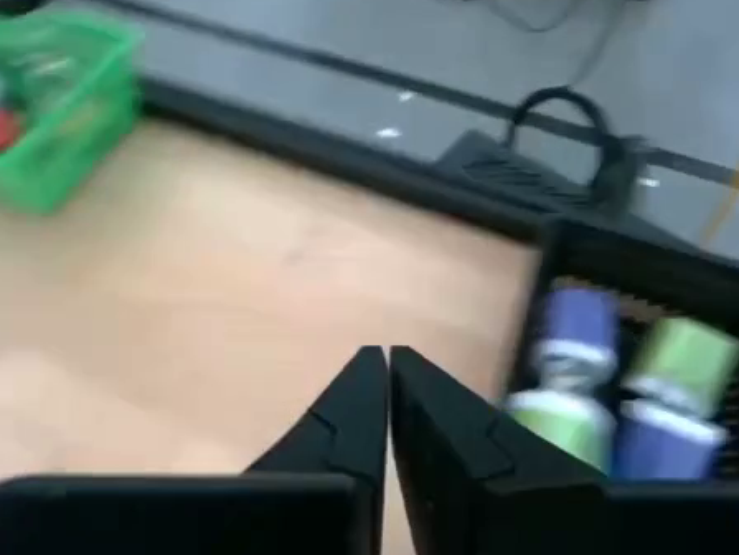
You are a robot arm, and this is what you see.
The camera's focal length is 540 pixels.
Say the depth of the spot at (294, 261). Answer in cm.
28.1 cm.
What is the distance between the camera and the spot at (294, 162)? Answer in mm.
That's 319 mm.
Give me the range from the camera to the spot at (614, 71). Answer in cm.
Roughly 142.0 cm.
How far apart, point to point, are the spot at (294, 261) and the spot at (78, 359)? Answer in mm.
approx 115 mm
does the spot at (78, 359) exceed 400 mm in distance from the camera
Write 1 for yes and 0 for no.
0
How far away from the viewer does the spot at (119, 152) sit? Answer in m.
I'd estimate 0.316 m.
